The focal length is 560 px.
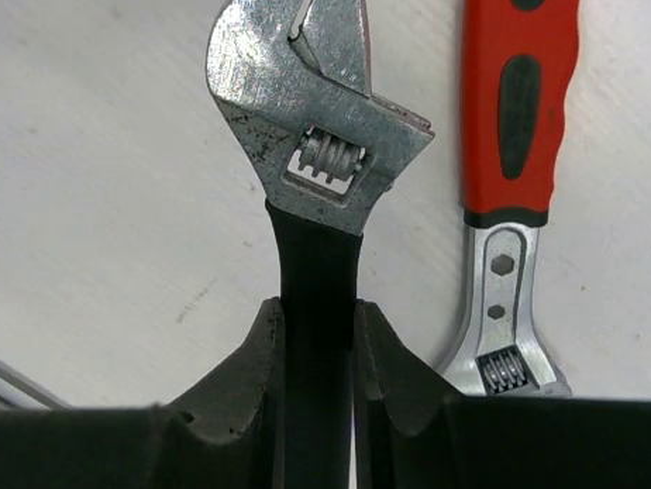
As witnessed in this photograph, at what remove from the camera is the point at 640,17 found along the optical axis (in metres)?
0.175

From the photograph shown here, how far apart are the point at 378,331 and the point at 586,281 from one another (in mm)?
135

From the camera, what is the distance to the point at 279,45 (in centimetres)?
10.2

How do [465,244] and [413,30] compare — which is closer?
[413,30]

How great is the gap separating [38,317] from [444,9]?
8.02 inches

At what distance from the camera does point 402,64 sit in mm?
185

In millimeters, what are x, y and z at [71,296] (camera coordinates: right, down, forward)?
(-106, 22, 232)

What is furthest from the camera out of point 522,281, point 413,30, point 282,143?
point 522,281

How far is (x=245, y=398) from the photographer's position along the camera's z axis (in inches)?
3.29

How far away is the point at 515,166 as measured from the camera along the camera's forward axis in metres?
0.184

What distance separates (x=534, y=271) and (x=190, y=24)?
15.6cm

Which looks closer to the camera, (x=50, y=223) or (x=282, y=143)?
(x=282, y=143)

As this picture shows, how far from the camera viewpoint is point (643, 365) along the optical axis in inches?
9.15

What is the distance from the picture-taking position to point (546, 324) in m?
0.226

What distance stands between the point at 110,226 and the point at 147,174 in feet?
0.091

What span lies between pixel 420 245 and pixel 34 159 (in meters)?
0.150

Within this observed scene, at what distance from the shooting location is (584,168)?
0.648 ft

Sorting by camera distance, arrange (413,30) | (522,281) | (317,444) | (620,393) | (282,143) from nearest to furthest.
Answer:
1. (282,143)
2. (317,444)
3. (413,30)
4. (522,281)
5. (620,393)

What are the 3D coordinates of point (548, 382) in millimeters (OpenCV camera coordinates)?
(89, 55, 220)

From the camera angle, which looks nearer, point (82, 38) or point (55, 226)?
point (82, 38)

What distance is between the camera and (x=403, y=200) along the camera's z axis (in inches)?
8.10

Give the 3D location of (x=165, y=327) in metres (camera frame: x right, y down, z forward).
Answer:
(-0.068, 0.035, 0.236)

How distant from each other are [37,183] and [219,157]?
0.238 feet
